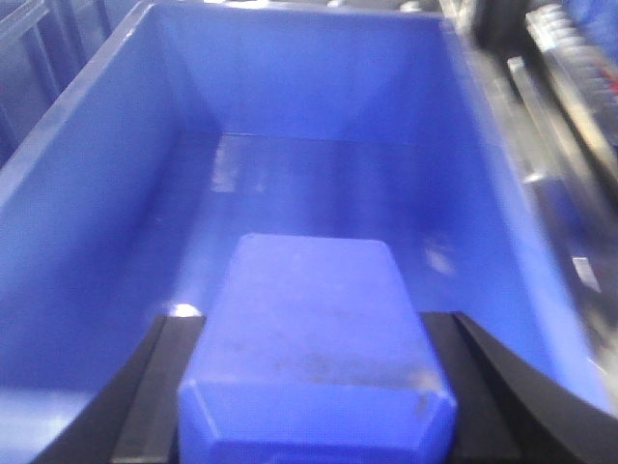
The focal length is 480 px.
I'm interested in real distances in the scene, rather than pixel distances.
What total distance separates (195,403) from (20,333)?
32.3 centimetres

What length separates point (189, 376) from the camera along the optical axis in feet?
0.226

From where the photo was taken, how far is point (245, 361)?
2.84 inches

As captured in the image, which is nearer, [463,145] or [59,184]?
[59,184]

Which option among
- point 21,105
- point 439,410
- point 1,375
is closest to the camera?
point 439,410

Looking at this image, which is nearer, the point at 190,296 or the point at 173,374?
the point at 173,374

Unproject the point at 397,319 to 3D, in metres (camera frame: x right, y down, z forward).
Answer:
(0.016, 0.018, 0.085)

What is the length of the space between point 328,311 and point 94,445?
0.041 meters

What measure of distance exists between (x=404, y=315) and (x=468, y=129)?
0.358m

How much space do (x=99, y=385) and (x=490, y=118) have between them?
1.269 ft

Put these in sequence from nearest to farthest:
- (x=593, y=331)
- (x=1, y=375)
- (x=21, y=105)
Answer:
(x=1, y=375) < (x=593, y=331) < (x=21, y=105)

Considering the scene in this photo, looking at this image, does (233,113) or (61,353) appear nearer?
(61,353)

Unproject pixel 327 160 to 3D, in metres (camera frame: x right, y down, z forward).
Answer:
(0.025, -0.071, 0.610)

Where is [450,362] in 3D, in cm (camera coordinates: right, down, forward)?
(2.7, 2.8, 9.1)

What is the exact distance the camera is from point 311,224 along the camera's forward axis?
0.530 m

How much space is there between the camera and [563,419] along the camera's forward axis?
0.069 m

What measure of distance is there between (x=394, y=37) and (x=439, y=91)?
0.294ft

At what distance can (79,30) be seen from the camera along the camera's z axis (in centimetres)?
63.4

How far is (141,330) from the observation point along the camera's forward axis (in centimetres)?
42.9

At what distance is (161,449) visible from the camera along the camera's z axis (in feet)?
0.227

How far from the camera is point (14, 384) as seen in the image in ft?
1.070

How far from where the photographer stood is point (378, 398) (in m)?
0.068

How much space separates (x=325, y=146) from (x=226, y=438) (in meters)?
0.581
